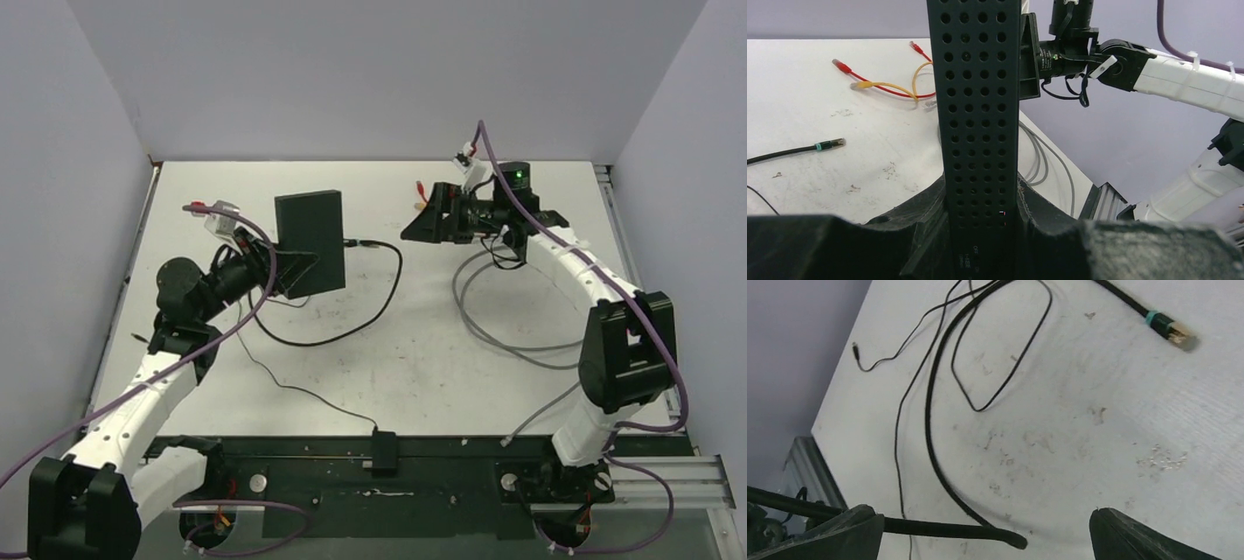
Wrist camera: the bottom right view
How far in front of the end effector tip, along its axis, is the free plug at pixel column 1171, row 333? Tell me briefly.
7.4in more.
Which direction, left or right, aligns the end effector with the free plug at pixel column 1171, row 333? Tell me briefly.
Right, as far as I can tell.
